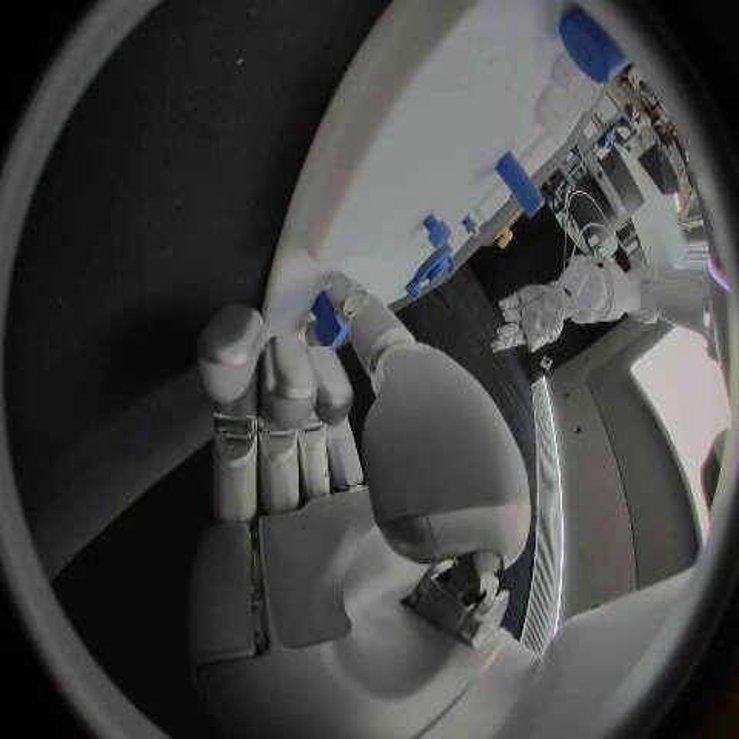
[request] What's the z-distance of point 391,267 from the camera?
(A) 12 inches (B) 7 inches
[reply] (B) 7 inches
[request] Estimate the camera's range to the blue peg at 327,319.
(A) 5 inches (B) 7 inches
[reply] (A) 5 inches
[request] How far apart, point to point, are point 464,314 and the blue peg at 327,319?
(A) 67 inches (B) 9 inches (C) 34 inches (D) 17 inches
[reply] (A) 67 inches
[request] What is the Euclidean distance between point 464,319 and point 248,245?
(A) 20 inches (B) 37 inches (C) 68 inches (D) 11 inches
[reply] (C) 68 inches
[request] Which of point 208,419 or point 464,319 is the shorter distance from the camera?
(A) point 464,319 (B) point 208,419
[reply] (B) point 208,419
